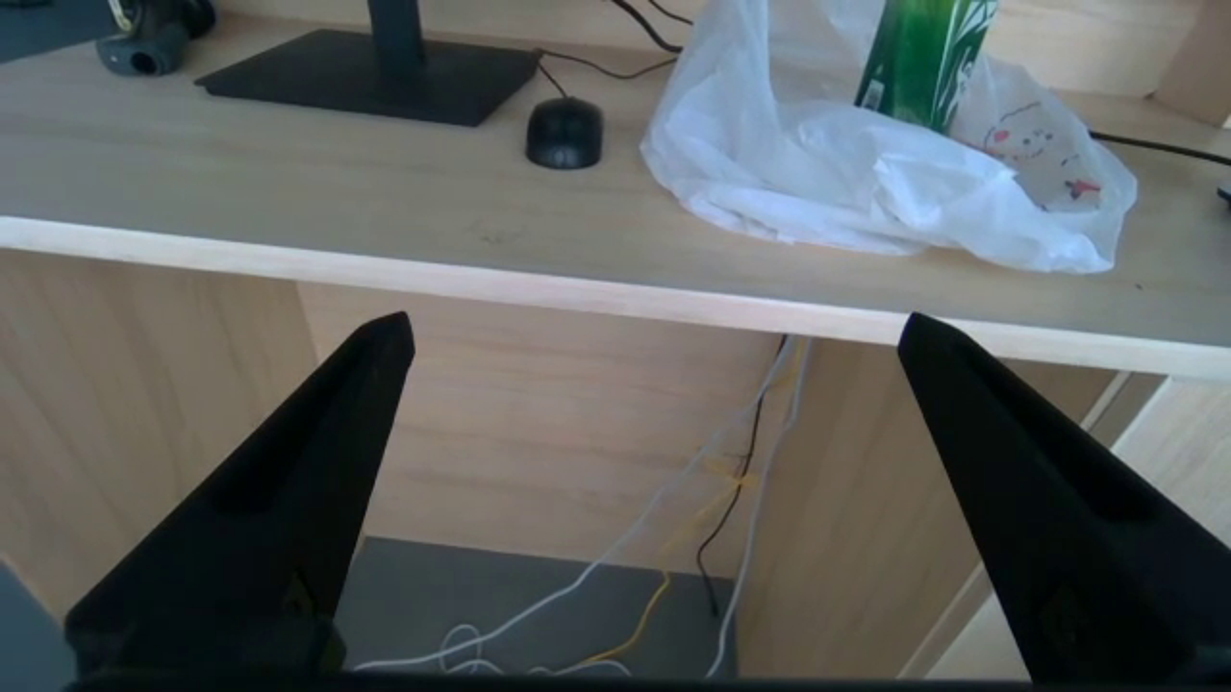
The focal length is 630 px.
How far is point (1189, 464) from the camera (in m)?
0.35
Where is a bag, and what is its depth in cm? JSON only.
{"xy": [845, 164], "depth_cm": 29.9}
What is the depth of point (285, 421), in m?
0.09
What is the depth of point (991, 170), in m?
0.28
